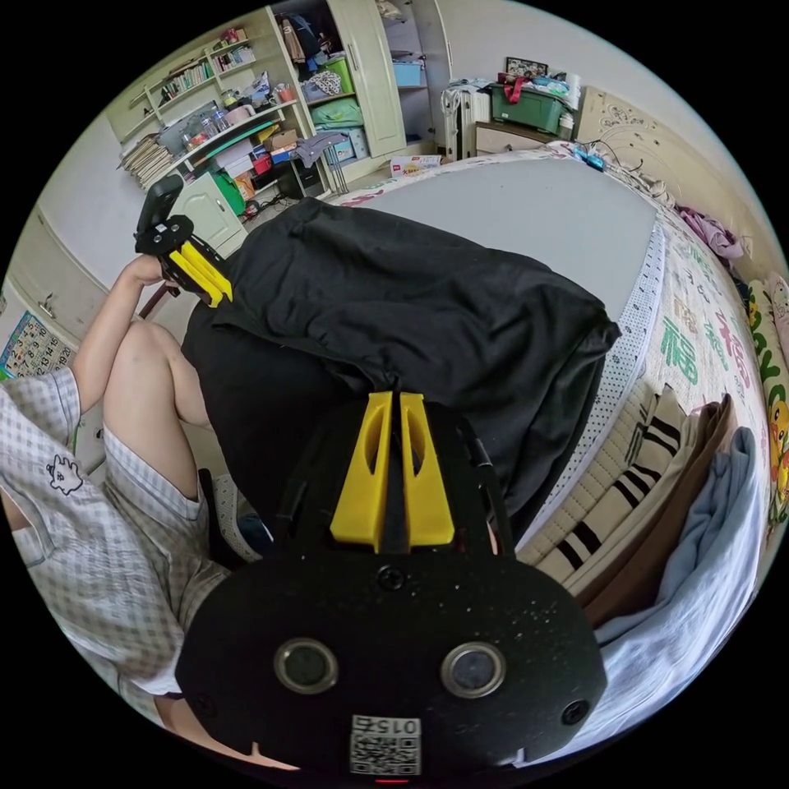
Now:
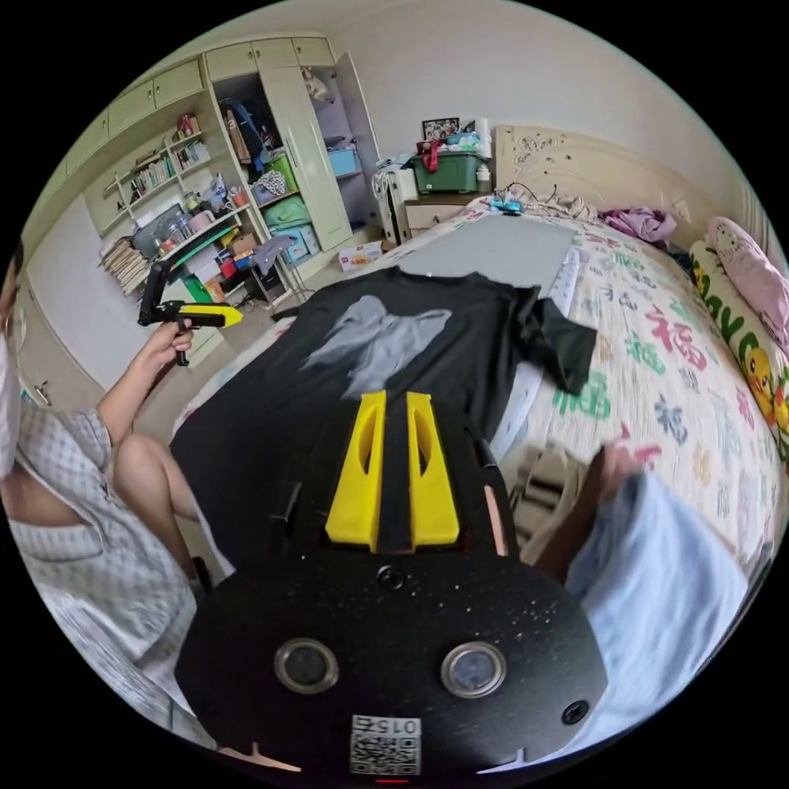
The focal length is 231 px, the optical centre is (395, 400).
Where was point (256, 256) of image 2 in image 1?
[301, 148]
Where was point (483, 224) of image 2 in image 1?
[568, 164]
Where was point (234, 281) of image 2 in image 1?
[267, 178]
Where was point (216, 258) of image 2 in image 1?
[250, 153]
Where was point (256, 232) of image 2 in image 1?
[300, 128]
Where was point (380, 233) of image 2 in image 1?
[437, 150]
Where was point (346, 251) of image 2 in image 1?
[399, 159]
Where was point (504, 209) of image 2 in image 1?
[586, 160]
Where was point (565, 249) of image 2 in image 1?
[650, 219]
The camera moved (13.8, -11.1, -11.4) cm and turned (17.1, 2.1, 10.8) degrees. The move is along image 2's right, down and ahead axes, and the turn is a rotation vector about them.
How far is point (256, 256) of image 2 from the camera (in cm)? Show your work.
Match in image 1: (301, 148)
Lens distortion: too large to triangulate
Depth: about 177.5 cm
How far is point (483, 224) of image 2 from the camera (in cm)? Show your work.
Match in image 1: (568, 164)
Lens distortion: too large to triangulate
Depth: about 115.7 cm
